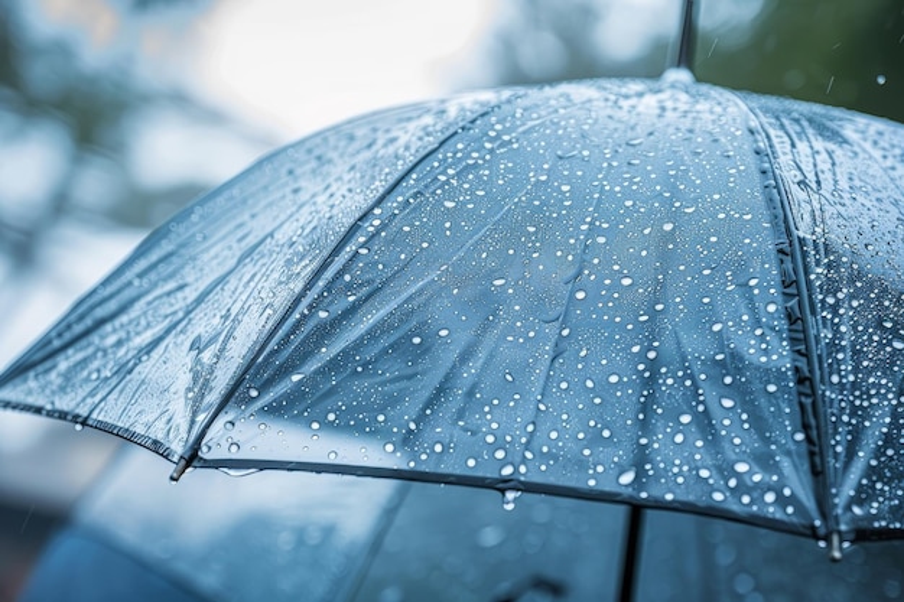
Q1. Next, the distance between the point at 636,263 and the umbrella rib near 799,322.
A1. approx 0.5 feet

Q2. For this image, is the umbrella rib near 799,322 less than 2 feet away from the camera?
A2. no

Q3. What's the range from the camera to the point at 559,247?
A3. It's 4.1 feet away.

